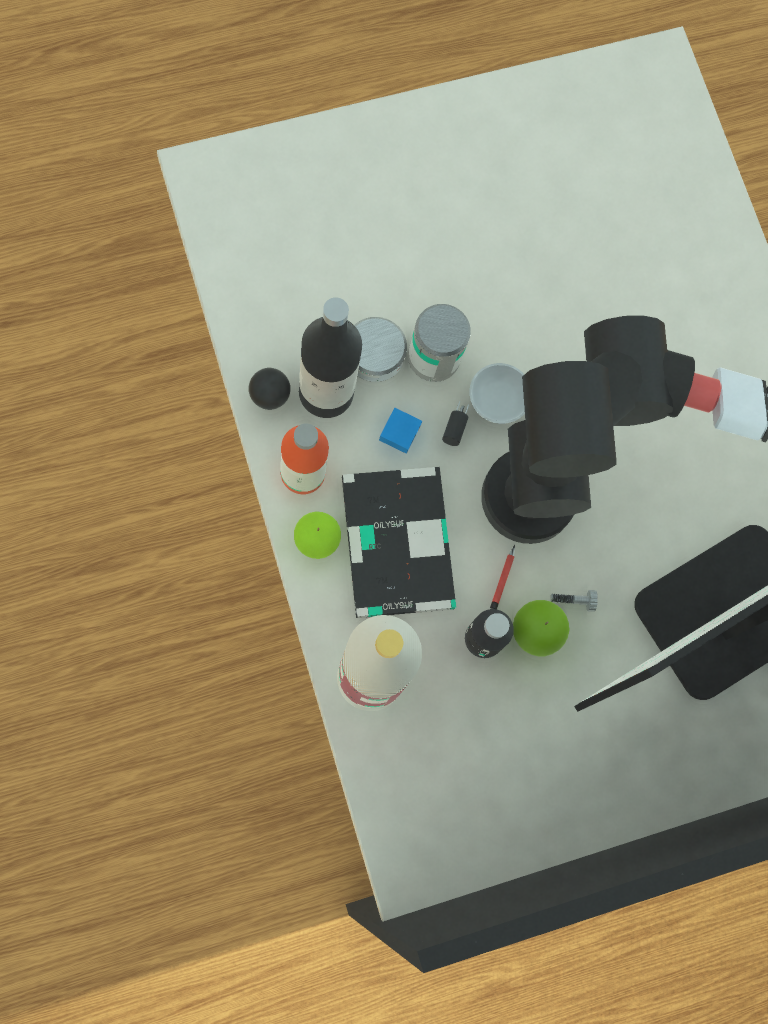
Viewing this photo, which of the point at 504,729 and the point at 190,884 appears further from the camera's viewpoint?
the point at 190,884

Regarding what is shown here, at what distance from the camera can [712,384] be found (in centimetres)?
167.5

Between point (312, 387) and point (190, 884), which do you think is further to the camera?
point (190, 884)

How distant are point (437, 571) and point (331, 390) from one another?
0.281m

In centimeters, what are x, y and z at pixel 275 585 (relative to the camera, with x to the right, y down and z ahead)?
(-20.2, 13.7, 261.8)

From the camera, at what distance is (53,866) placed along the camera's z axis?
246.9cm

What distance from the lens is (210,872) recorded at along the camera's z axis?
8.159 feet

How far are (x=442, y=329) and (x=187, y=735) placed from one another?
1.039 metres

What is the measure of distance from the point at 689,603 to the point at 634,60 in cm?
82.3

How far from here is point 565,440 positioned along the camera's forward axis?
4.982 ft

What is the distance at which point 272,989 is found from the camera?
2.448 m

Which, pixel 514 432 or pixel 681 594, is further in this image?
pixel 681 594

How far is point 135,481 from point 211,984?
3.013ft

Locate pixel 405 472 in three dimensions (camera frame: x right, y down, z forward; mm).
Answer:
(29, -53, 1900)

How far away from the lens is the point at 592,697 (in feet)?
5.332

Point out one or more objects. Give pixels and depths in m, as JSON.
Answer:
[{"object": "pen", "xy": [503, 579], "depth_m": 1.880}, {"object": "bottle", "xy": [329, 361], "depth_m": 1.728}]

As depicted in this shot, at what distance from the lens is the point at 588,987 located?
2.490m

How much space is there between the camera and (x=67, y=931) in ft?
8.021
